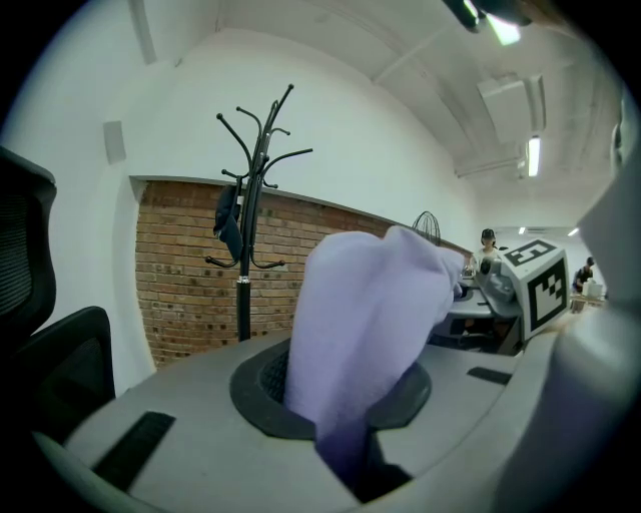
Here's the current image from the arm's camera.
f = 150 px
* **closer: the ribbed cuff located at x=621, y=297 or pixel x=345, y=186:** Not in the image
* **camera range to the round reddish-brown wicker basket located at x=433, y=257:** Not in the image
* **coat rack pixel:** x=247, y=214
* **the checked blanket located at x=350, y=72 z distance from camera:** Checked blanket not visible
